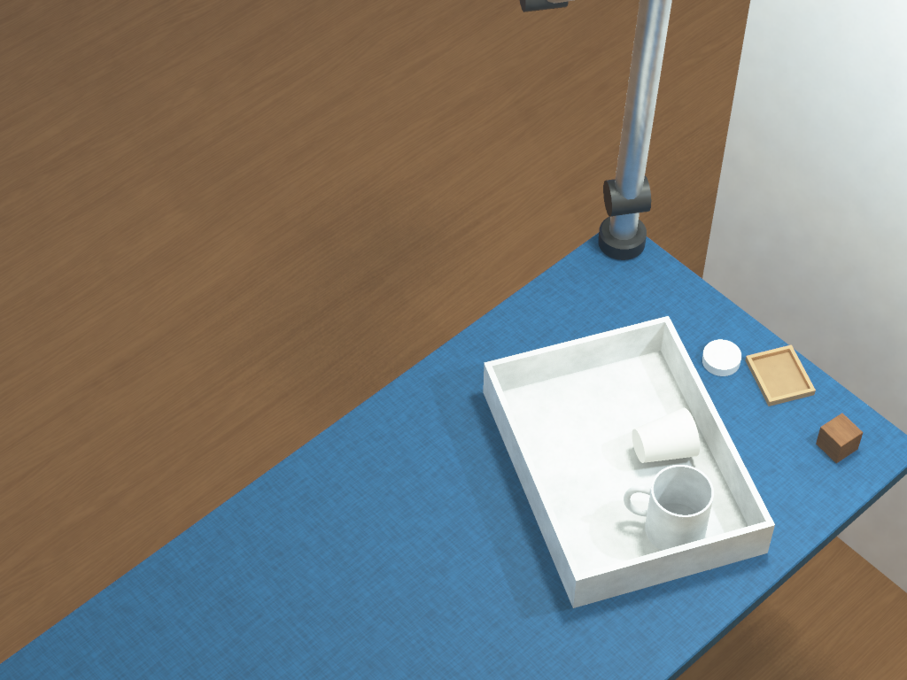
> Tell me how far it is between the cup located at 667,437 and the mug located at 675,506. Give it in meters. Number only.
0.10
> What depth does the camera see the cap located at 721,358 at (meters)? Number only.
2.89
> Find the depth of the cube located at 839,437. Give it in meters. Number only.
2.77
> Checking: how far is the cup located at 667,437 from my camera right now (meters)? Number only.
2.74
> dist the cap located at 721,358 to the surface at 662,482 (meters)? Number only.
0.30
> What's the length of the vector from the cube located at 839,437 to the surface at 562,340 (meters)? Number only.
0.46
> Checking: how far is the mug located at 675,506 from my camera right now (meters)? Number only.
2.74
